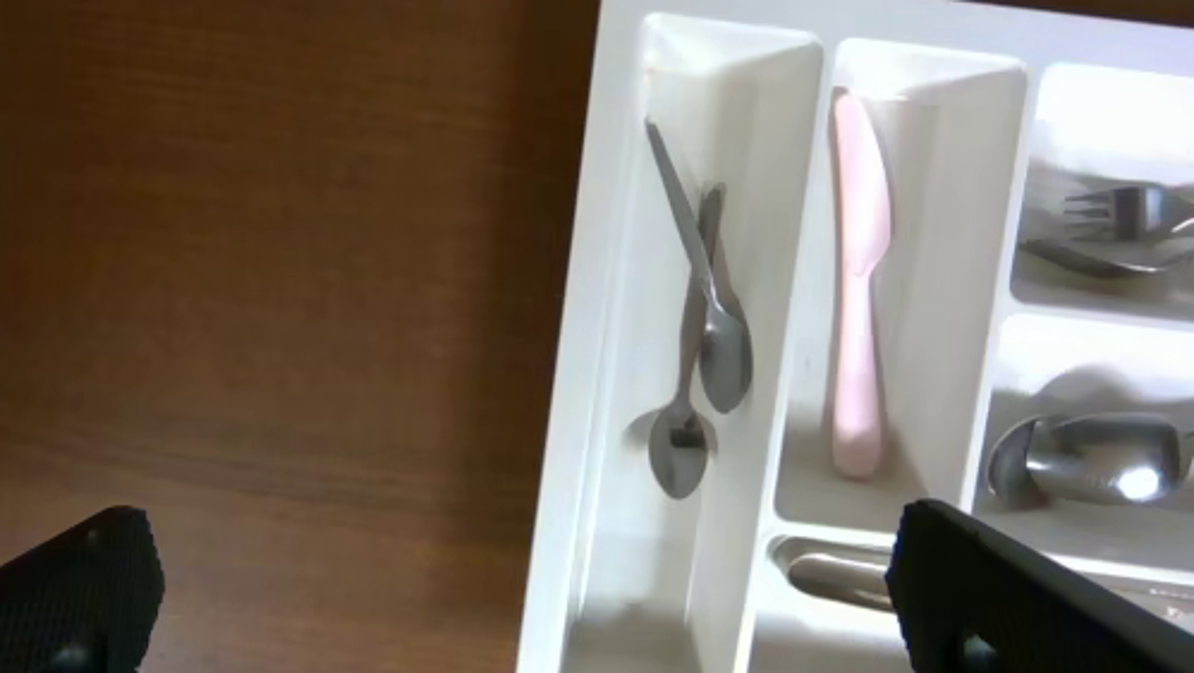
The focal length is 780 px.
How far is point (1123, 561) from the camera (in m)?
0.324
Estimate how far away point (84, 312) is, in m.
0.369
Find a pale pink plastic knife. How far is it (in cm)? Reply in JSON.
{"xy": [860, 164], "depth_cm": 35.2}
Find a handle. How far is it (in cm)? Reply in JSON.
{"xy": [855, 398], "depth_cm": 35.8}
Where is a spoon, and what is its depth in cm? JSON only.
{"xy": [728, 336], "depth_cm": 34.7}
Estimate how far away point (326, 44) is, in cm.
36.0
